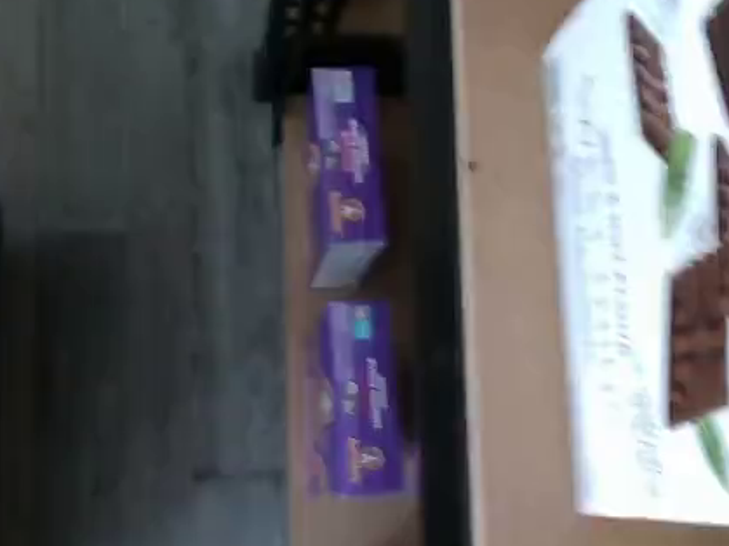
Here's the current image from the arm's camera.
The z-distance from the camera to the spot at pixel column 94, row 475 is 100 cm.
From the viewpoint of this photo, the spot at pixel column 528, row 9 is 34 cm away.
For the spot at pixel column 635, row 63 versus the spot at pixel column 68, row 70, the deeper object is the spot at pixel column 68, row 70.
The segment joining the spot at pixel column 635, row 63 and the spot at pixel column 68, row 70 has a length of 92 cm.
